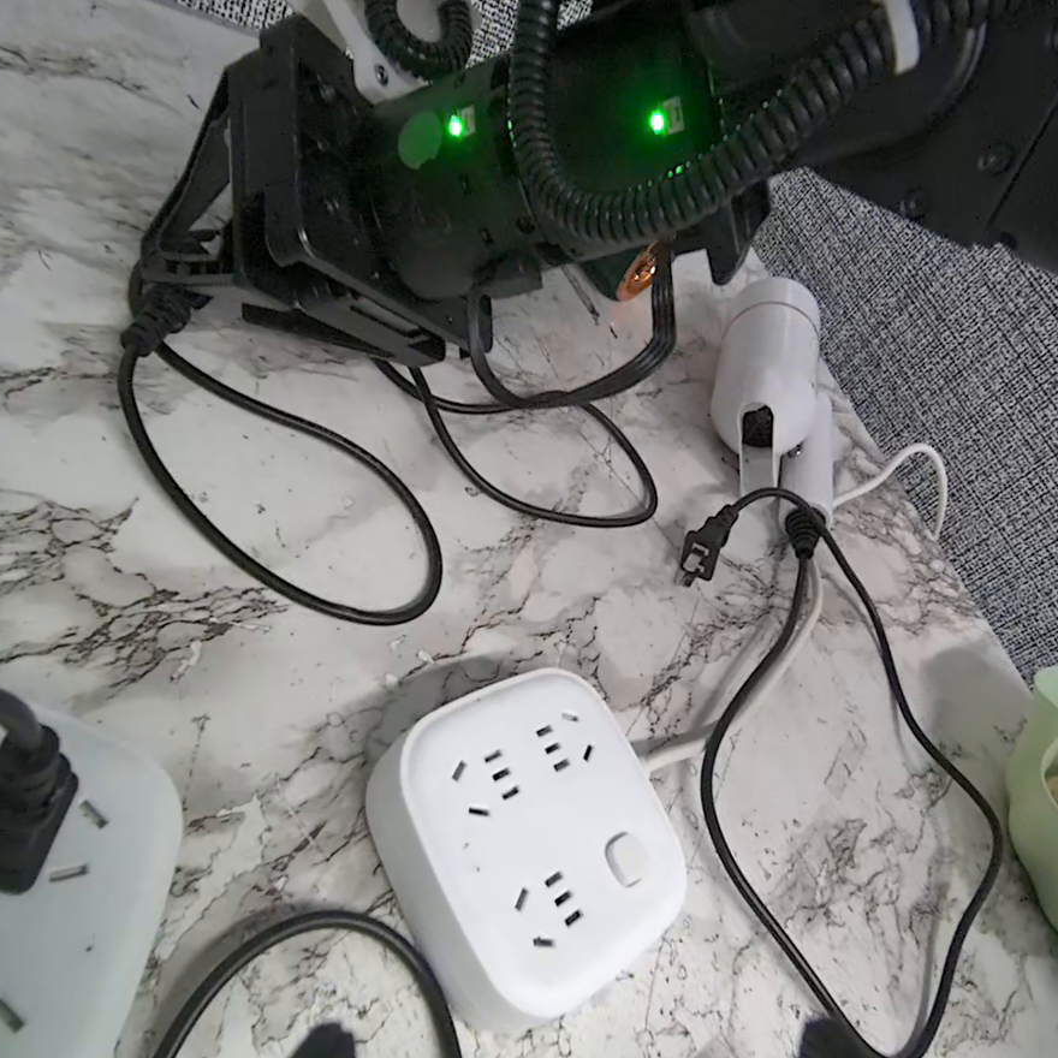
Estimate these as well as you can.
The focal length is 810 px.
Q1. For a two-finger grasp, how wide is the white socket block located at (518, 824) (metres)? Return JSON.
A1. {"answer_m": 0.096}

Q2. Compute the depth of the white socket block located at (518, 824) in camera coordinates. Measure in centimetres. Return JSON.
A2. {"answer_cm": 25.5}

